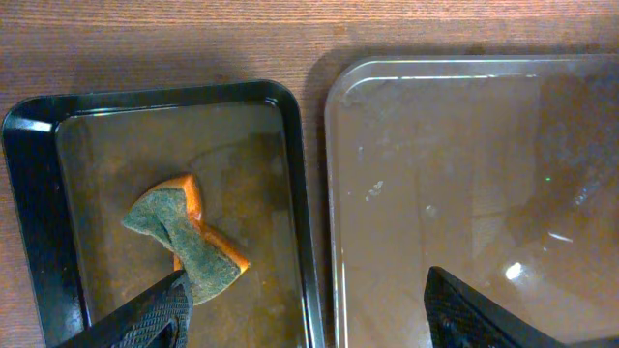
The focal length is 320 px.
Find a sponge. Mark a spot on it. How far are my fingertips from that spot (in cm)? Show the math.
Where the fingertips would meet: pixel (308, 285), depth ≈ 9.5 cm
Sponge: pixel (164, 216), depth ≈ 22.0 cm
Ahead = object depth - fingertip depth = 22.0 - 9.5 = 12.5 cm
Right of the fingertips ≈ -10.2 cm
Down from the fingertips ≈ -0.5 cm
Distance = √(ahead² + right² + down²) = √(12.5² + (-10.2)² + (-0.5)²) = 16.1 cm
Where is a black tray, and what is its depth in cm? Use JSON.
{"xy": [33, 120], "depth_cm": 20.9}
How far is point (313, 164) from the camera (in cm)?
26.7
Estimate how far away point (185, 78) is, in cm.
24.5
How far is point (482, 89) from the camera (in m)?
0.285
